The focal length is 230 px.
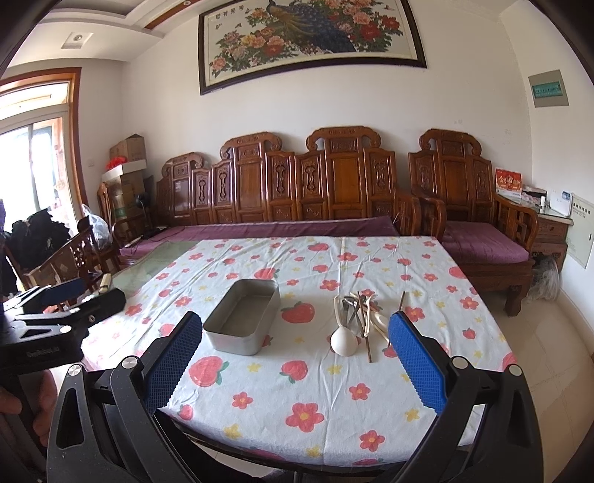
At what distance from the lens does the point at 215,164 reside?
1728 millimetres

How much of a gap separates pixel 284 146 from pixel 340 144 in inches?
16.31

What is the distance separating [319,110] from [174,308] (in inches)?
59.28

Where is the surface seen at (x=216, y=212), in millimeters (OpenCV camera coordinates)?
(-637, -310, 1758)

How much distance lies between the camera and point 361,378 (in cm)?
33.8

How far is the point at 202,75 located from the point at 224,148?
2.466ft

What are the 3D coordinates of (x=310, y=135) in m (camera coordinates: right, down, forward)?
(0.105, -0.803, 1.447)

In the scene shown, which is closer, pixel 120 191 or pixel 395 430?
pixel 395 430

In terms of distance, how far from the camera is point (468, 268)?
848 millimetres

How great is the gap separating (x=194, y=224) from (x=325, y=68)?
5.371 ft

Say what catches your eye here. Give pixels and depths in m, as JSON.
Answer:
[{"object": "table", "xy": [297, 409], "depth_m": 0.298}, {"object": "white spoon", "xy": [344, 343], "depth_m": 0.394}]

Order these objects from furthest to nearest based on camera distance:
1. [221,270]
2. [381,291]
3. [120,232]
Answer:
[120,232] > [221,270] > [381,291]

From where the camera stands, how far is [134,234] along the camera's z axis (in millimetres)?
1650

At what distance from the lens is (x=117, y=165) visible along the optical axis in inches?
61.90

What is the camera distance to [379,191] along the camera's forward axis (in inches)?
55.96

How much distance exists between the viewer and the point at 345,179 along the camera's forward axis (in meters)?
1.466

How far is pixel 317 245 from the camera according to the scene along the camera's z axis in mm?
878

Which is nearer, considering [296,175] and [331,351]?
[331,351]
